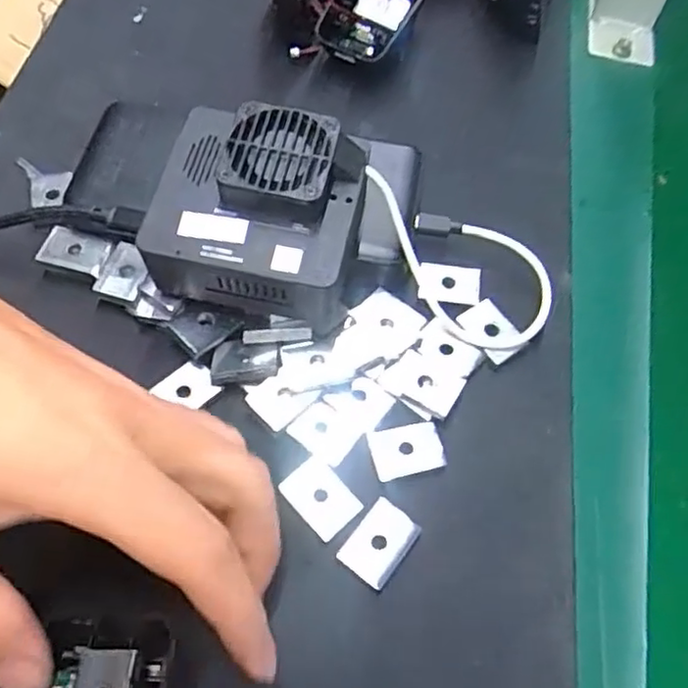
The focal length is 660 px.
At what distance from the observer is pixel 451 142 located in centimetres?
36.9

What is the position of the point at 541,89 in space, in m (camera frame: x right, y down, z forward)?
(0.112, -0.144, 0.373)

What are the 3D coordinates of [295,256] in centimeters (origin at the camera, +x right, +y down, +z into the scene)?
(-1.8, -3.2, 24.2)

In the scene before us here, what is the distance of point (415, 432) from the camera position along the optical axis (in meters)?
0.264

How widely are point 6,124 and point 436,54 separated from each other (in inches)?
9.49

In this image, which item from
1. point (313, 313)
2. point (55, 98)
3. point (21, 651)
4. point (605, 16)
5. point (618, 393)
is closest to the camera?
point (21, 651)

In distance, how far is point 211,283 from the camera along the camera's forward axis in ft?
0.835

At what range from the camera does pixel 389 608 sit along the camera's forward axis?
0.768ft

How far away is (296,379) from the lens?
0.875ft

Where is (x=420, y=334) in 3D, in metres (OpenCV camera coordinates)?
(0.033, -0.004, 0.283)

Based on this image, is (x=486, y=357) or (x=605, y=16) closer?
(x=486, y=357)

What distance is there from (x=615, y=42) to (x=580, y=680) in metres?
0.357

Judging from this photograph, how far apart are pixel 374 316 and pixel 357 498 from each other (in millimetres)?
78

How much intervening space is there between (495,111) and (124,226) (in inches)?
8.62

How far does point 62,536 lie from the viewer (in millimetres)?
222

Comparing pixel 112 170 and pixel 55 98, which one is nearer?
pixel 112 170

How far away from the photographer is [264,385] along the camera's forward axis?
26.5cm

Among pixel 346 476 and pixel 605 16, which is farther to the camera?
pixel 605 16

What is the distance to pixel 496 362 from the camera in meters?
0.285

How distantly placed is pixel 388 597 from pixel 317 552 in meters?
0.030

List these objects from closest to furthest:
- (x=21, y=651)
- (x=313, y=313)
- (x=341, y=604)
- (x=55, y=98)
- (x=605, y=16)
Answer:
1. (x=21, y=651)
2. (x=341, y=604)
3. (x=313, y=313)
4. (x=55, y=98)
5. (x=605, y=16)

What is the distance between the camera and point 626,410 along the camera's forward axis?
28.9 cm

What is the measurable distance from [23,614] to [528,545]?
0.556 ft
